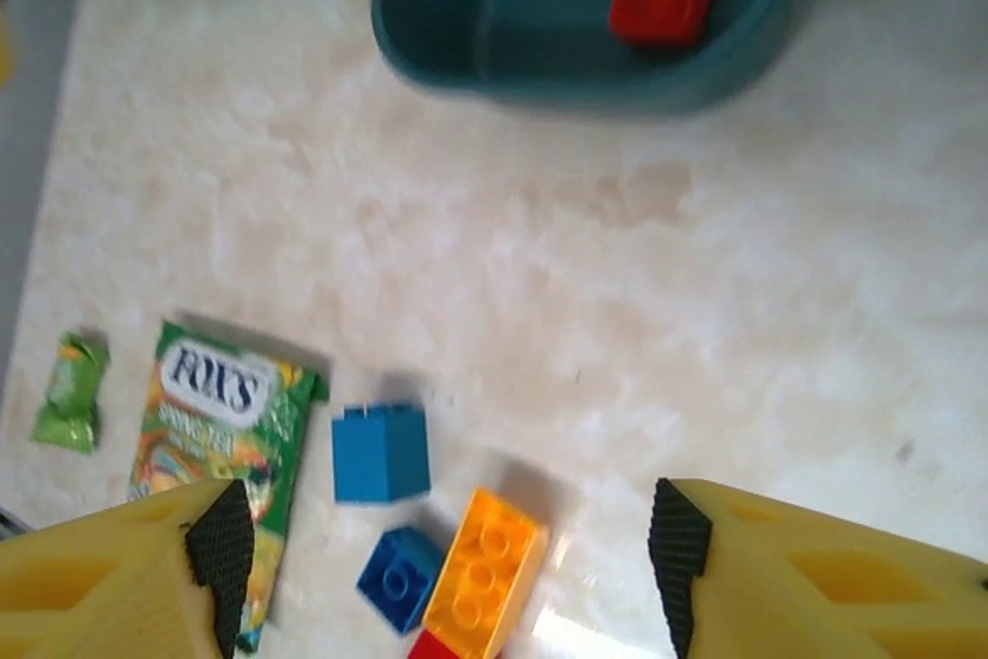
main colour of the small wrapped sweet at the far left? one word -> Green
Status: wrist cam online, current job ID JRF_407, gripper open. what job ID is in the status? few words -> JRF_407
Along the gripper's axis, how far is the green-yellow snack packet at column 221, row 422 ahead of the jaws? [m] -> approx. 0.214 m
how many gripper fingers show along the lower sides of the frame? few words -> Two fingers
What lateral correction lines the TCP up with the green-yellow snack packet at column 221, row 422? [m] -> 0.121 m to the left
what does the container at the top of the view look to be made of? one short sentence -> It looks like it's made of plastic.
